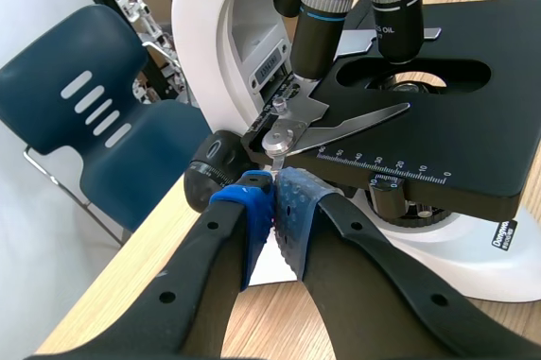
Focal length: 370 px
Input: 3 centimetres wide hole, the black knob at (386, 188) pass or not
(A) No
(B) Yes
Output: B
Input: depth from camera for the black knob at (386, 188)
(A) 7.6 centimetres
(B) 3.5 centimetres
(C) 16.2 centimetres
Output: C
